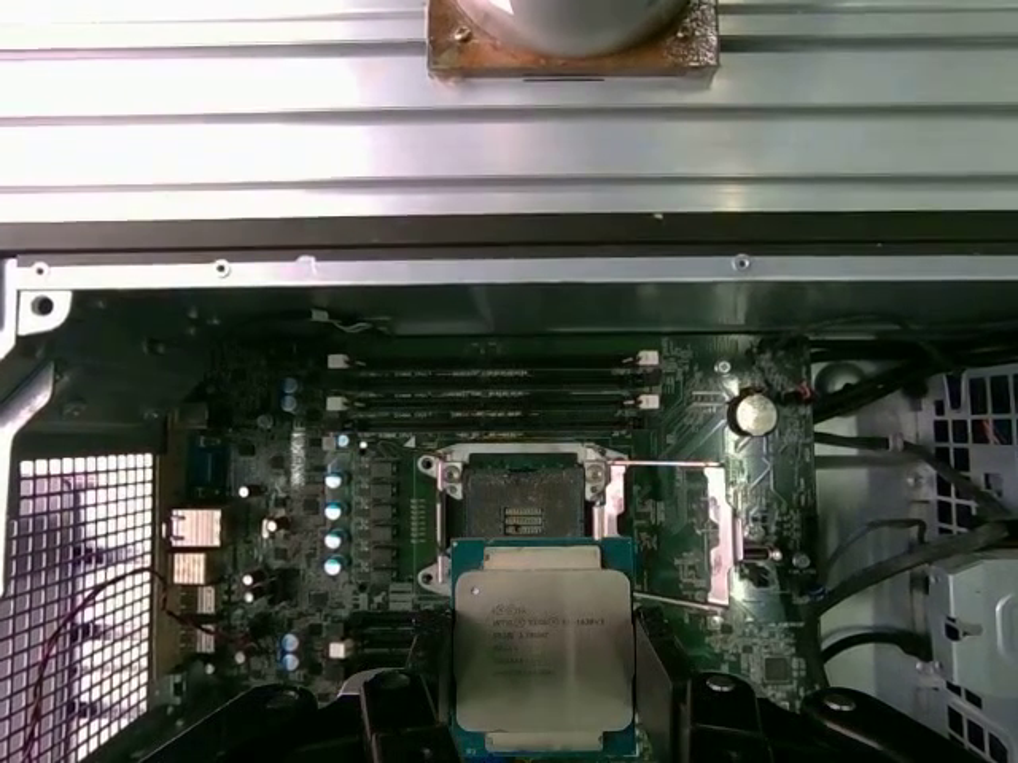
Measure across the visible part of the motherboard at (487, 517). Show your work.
True size ≈ 29.9 cm
Opposite edges: (174, 514), (815, 521)
Apparent size = sqrt((815 - 174)^2 + (521 - 514)^2) = 641 px
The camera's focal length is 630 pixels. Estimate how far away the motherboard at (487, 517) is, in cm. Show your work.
Depth = focal length * true size / apparent size = 630 * 29.9 / 641 = 29.4 cm
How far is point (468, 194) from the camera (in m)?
0.337
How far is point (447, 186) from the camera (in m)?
0.338
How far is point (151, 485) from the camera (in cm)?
27.7
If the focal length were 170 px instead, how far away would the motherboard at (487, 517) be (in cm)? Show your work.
Depth = focal length * true size / apparent size = 170 * 29.9 / 641 = 7.9 cm
